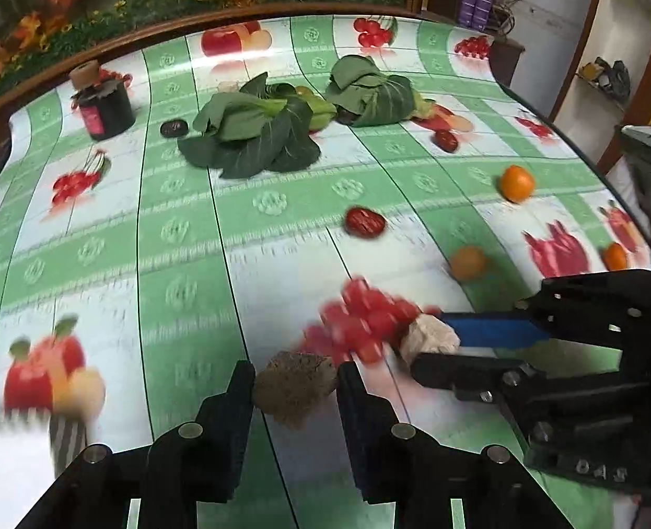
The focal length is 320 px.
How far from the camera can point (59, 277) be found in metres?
0.173

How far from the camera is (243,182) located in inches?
9.20

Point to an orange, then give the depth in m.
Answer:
[517, 182], 0.239 m

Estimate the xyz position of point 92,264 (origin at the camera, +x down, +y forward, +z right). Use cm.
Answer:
(-0.4, 18.2, -16.1)

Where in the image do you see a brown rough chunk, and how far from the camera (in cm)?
(292, 390), 10.6 cm

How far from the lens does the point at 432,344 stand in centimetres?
14.2

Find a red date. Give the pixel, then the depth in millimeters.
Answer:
(364,221), 200 millimeters

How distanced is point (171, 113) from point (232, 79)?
0.097m

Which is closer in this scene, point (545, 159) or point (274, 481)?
point (274, 481)

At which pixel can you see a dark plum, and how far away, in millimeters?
(173, 128), 262 millimeters

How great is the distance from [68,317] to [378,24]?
50.4cm

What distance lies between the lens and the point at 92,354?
0.146 metres

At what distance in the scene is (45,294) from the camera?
6.47 inches

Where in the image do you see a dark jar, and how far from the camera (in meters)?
(104,108), 0.248 meters

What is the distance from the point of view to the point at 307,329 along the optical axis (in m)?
0.170

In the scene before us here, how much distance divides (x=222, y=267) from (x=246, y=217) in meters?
0.043

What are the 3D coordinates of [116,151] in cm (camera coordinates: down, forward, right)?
(-12.1, 26.2, -20.6)

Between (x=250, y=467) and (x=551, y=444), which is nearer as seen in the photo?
(x=551, y=444)

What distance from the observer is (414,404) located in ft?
0.493

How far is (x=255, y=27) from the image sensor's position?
0.334 m

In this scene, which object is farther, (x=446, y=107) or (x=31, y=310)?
(x=446, y=107)
